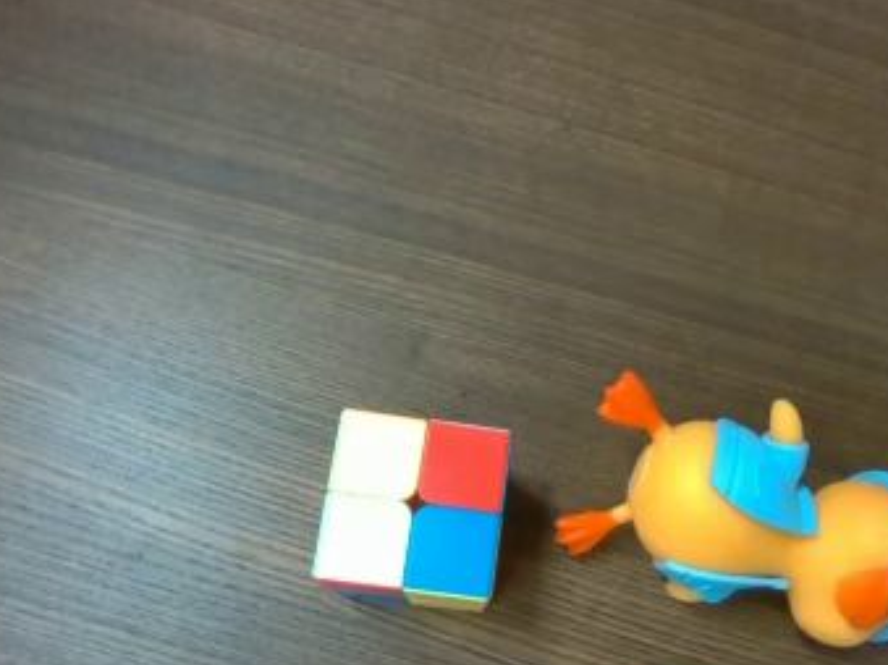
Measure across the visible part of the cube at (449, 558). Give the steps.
Physical span ≈ 2.4 cm
Edges: (409, 553), (494, 564)
Span in pixels = √((494 − 409)² + (564 − 553)²) = 86 px
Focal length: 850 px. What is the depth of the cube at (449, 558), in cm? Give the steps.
Distance from the camera = focal length × physical span ÷ span in pixels = 850 × 2.4 ÷ 86 = 23.7 cm
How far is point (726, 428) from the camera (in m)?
0.26
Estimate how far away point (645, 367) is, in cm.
31.2
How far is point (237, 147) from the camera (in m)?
0.32
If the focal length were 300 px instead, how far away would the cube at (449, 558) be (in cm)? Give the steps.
Distance from the camera = focal length × physical span ÷ span in pixels = 300 × 2.4 ÷ 86 = 8.4 cm
